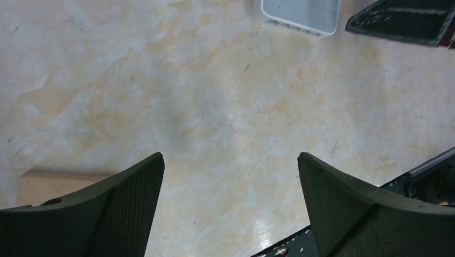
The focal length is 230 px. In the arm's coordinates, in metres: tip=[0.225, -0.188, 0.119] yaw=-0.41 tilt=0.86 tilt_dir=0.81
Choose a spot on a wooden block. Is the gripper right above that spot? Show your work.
Wooden block: pixel (43, 186)
Where the gripper would land: (194, 139)
Offset right in the picture ≈ -0.131 m
Offset up in the picture ≈ -0.031 m
Picture right, in the arm's axes = (cos(yaw), sin(yaw)) = (cos(-0.41), sin(-0.41)) = (0.917, -0.399)
Picture up, in the arm's axes = (-sin(yaw), cos(yaw)) = (0.399, 0.917)
Move = offset right × picture right + offset up × picture up = -0.131 × (0.917, -0.399) + (-0.031) × (0.399, 0.917) = (-0.132, 0.024) m
Goal = tip + move = (0.225, -0.188) + (-0.132, 0.024) = (0.093, -0.164) m
Length of the move = √((-0.132)² + 0.024²) = 0.134 m
Lined up (within 0.02 m)? 0.134 ≥ 0.02, so no
